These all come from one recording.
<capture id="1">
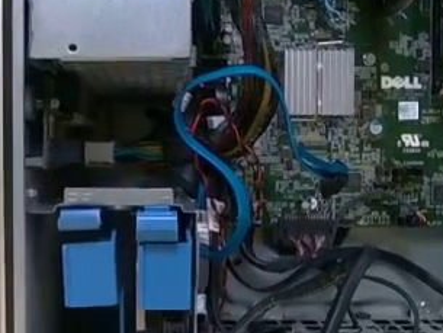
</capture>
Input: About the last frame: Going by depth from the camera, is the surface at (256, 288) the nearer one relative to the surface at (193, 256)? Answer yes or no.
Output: No
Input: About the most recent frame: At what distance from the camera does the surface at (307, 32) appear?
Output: 37.4 centimetres
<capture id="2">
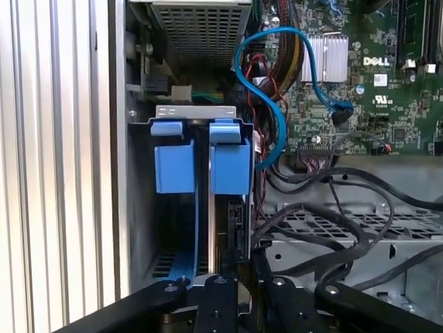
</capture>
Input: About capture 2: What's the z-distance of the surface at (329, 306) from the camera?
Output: 9.6 centimetres
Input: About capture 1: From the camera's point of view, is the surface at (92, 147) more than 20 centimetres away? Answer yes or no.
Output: Yes
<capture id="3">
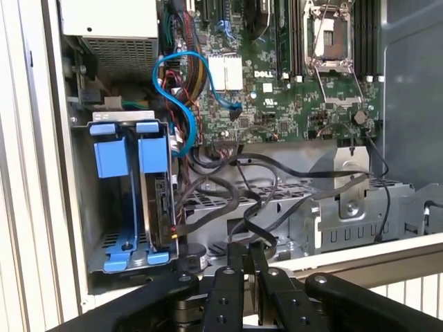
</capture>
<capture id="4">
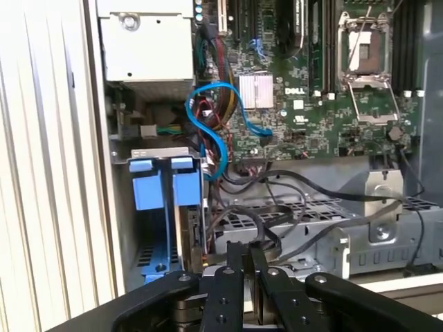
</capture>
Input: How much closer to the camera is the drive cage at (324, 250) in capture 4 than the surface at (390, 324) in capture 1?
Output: 8.5 centimetres
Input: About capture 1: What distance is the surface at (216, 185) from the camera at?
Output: 31.0 centimetres
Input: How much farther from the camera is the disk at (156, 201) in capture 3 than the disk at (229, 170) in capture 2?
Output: 5.0 centimetres
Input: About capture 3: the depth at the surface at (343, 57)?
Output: 39.7 centimetres
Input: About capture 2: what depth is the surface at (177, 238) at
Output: 29.9 centimetres
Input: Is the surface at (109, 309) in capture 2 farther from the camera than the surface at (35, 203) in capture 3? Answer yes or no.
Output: No
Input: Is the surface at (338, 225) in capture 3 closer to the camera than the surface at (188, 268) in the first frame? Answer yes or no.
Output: No
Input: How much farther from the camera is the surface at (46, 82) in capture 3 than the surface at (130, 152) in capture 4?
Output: 8.0 centimetres
